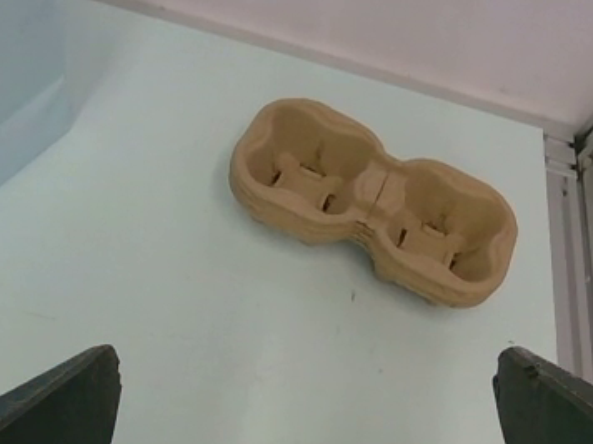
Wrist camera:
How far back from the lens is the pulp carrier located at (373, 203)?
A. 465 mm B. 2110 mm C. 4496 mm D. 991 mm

A. 465 mm

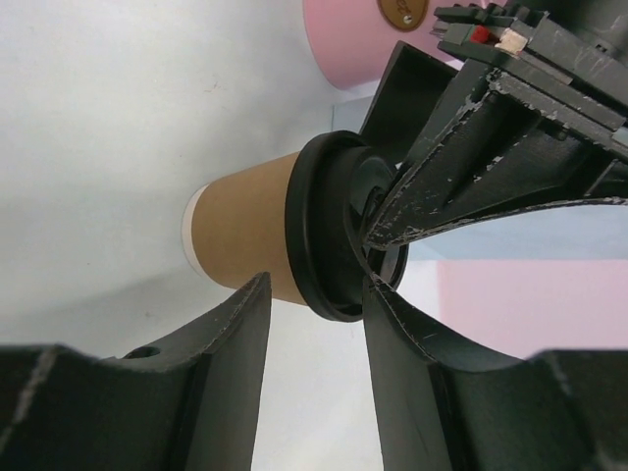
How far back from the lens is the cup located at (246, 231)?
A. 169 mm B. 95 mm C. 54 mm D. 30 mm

A. 169 mm

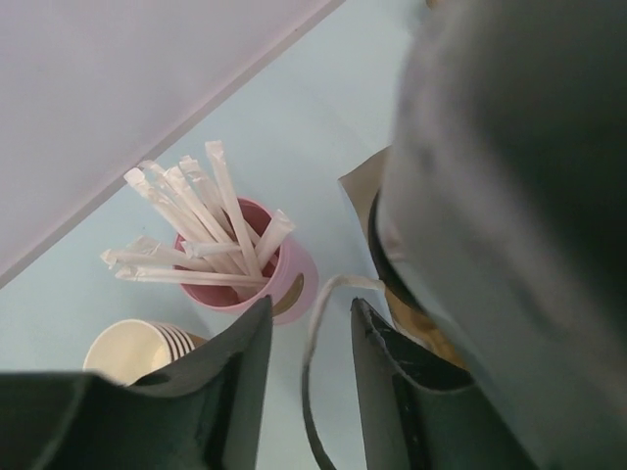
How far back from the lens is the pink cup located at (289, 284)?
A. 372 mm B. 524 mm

A. 372 mm

